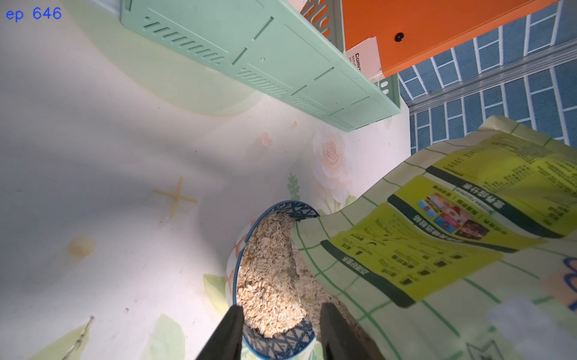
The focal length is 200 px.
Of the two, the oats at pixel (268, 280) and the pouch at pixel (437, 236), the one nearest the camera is the pouch.
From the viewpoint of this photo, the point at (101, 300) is 0.13 meters away.
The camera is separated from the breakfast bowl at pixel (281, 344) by 0.17 meters.
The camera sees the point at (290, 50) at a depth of 0.18 meters.
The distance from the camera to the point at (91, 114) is 0.13 meters.
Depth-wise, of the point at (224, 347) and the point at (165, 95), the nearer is the point at (224, 347).
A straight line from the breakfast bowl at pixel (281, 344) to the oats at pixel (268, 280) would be 0.05 meters long.
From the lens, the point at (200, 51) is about 0.17 meters away.
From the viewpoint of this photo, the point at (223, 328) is 0.07 meters away.
